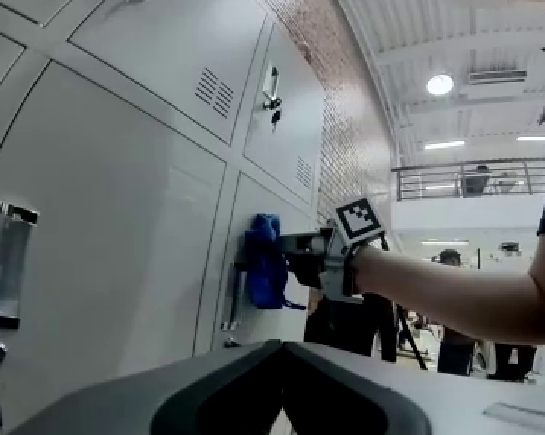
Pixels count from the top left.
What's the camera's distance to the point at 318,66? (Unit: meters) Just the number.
2.05
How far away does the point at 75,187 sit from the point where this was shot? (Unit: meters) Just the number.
0.19
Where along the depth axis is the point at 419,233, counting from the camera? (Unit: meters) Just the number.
4.41
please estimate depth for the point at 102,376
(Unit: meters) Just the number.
0.18
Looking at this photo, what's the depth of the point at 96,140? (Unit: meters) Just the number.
0.21
